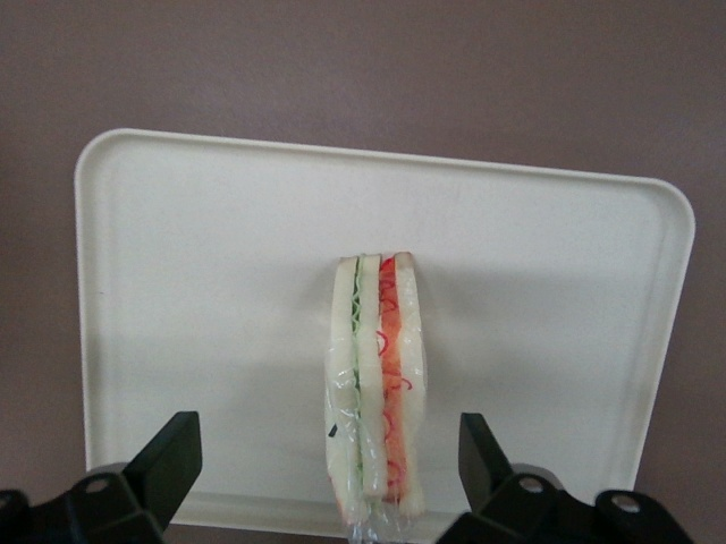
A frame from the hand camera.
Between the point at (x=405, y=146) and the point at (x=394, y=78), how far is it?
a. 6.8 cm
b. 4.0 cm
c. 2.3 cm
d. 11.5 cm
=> b. 4.0 cm
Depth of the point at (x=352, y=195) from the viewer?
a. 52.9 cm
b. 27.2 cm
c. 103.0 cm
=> b. 27.2 cm
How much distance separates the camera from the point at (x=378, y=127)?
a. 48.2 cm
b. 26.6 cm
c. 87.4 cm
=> b. 26.6 cm
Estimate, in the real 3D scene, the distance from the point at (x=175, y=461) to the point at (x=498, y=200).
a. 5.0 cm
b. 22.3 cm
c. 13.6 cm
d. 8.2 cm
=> b. 22.3 cm
